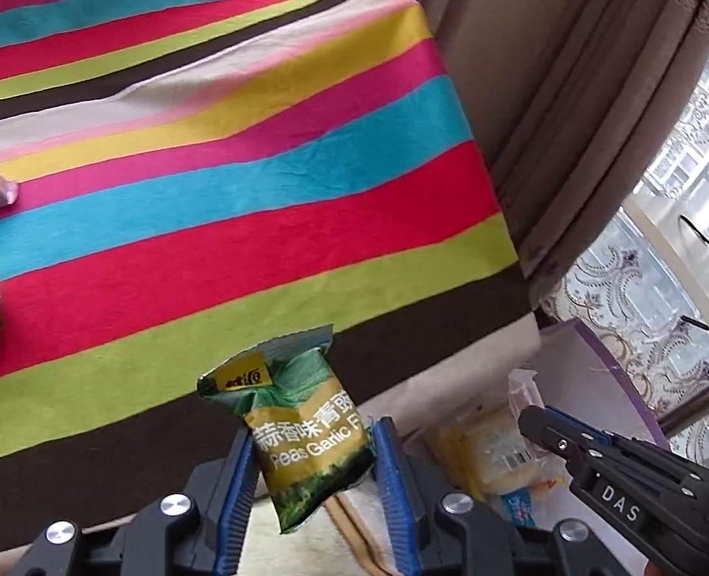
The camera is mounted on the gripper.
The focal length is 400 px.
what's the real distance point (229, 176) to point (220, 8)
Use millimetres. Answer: Approx. 320 millimeters
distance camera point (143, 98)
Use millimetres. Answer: Approx. 332 millimeters
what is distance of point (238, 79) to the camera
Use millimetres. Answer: Approx. 334 millimeters
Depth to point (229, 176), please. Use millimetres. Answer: Approx. 297 millimeters
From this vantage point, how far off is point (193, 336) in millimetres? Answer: Approx. 197 millimeters
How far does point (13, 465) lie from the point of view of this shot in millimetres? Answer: Approx. 116 millimeters
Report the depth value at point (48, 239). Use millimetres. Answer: Approx. 202 millimeters
